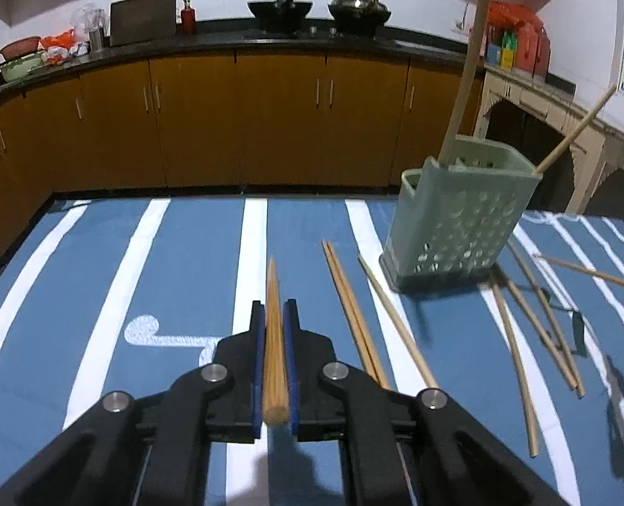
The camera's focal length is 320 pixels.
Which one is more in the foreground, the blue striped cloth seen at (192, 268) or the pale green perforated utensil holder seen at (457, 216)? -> The pale green perforated utensil holder
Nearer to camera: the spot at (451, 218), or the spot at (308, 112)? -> The spot at (451, 218)
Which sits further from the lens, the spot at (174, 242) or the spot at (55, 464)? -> The spot at (174, 242)
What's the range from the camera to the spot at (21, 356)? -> 18.8cm
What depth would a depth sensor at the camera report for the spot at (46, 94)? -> 98.3cm
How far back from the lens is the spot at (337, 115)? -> 131.3cm
